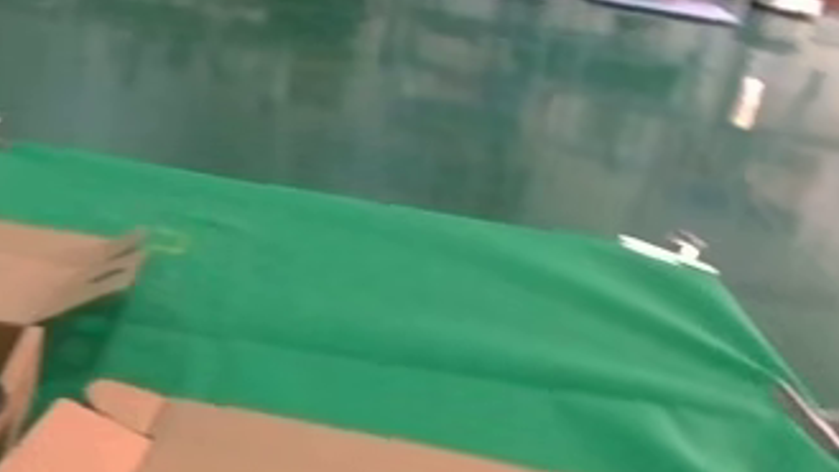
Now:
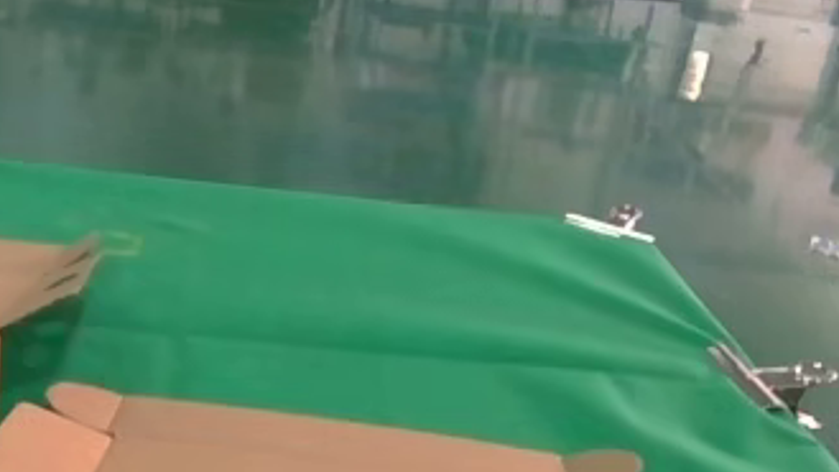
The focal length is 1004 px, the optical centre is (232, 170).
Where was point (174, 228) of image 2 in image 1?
[221, 227]
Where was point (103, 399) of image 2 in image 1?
[143, 399]
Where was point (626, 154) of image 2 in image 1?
[672, 179]
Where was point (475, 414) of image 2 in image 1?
[526, 441]
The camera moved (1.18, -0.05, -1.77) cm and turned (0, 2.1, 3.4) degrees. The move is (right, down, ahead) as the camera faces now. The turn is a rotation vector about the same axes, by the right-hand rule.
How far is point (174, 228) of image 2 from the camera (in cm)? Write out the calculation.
Same point in image 1: (221, 227)
Lens distortion: small
With the camera's turn undone = (221, 227) rotated by (0, -2.1, -3.4) degrees = (188, 229)
Parallax in x = 188 − 174 = 14 px
Pixels from centre = 188 − 232 = -44 px
Depth = (focal length × move right − pixels from centre × move ahead) / parallax = (1004 × 1.18 − (-44) × (-1.77)) / 14 = (1184.72 − 77.88) / 14 = 1106.84 / 14 = 79.1 cm
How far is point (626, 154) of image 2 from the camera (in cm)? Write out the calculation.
Same point in image 1: (672, 179)
Lens distortion: small
With the camera's turn undone = (672, 179) rotated by (0, -2.1, -3.4) degrees = (629, 154)
Parallax in x = 629 − 626 = 3 px, too small to triangulate
Estimated depth ≈ 371.6 cm
